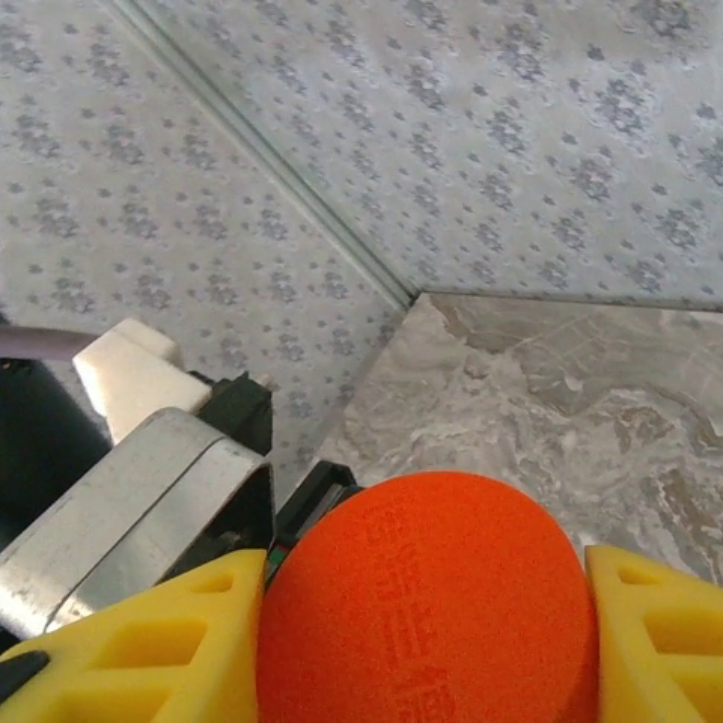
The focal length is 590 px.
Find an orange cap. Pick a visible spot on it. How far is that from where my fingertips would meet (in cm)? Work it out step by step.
Where the fingertips would meet: pixel (421, 584), depth ≈ 9.3 cm
Orange cap: pixel (434, 603), depth ≈ 8.1 cm
Ahead = object depth - fingertip depth = 8.1 - 9.3 = -1.2 cm
Right of the fingertips ≈ 0.2 cm
Down from the fingertips ≈ -0.2 cm
Total distance = sqrt(ahead^2 + right^2 + down^2) = sqrt((-1.2)^2 + 0.2^2 + (-0.2)^2) = 1.2 cm
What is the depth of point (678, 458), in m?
0.495
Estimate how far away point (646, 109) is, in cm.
42.9
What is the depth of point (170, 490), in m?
0.095
